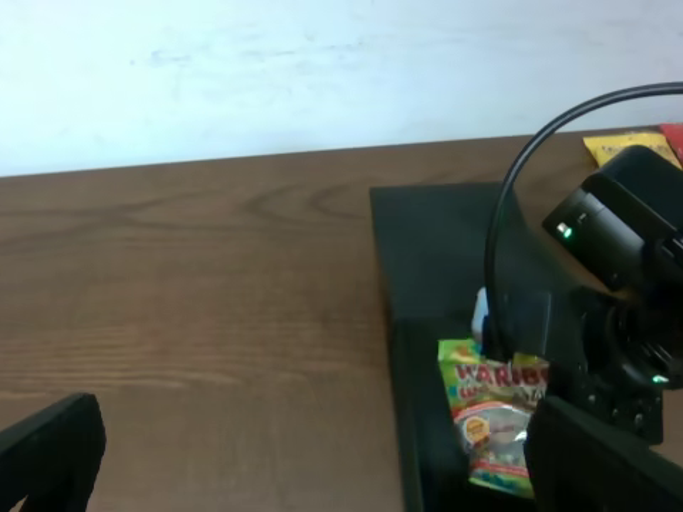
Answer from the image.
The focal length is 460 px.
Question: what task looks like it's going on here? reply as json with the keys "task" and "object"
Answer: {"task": "moving a snack packet into or out of a black container", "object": "colorful haribo packet"}

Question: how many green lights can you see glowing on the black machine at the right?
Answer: two green lights

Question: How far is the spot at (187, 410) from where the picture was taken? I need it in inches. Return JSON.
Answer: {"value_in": 19.3}

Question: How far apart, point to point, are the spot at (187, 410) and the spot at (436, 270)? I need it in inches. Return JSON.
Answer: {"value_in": 12.4}

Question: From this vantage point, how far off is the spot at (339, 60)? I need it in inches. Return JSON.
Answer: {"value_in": 24.6}

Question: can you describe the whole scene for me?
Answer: a black robot arm with a cable reaches in from the right over a black container on a brown wood-grain table, with a colorful haribo packet by it. more packets, yellow and red, lie near the back right, and there's a pale surface behind the table. dark gripper fingers show at the bottom corners of the view.

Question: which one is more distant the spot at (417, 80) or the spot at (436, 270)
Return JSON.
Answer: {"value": "spot at (417, 80)"}

